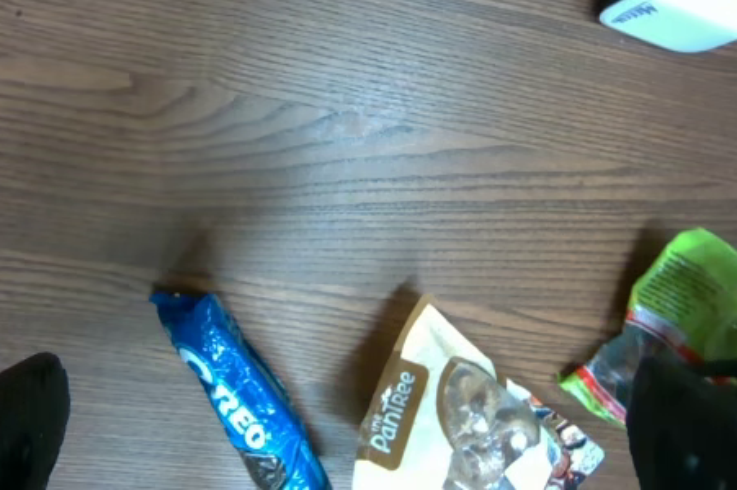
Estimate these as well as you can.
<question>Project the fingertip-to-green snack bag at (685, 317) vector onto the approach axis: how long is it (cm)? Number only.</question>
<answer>24.2</answer>
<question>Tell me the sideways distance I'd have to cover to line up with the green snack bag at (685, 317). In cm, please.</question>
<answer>right: 25.7</answer>
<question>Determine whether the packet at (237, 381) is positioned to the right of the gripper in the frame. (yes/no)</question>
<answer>no</answer>
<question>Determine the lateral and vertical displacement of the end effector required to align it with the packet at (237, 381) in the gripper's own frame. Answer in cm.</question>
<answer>left: 6.3 and down: 17.3</answer>
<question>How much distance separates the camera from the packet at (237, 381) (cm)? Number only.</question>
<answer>32.7</answer>
